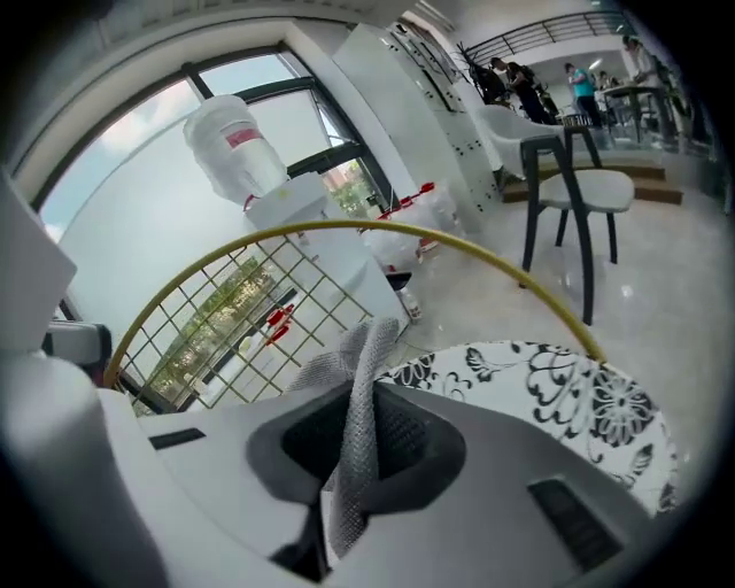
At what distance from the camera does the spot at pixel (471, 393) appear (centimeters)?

14.4

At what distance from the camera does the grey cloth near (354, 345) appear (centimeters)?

11.3

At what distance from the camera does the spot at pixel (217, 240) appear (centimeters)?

91.7

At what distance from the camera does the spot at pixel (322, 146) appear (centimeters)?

118.9

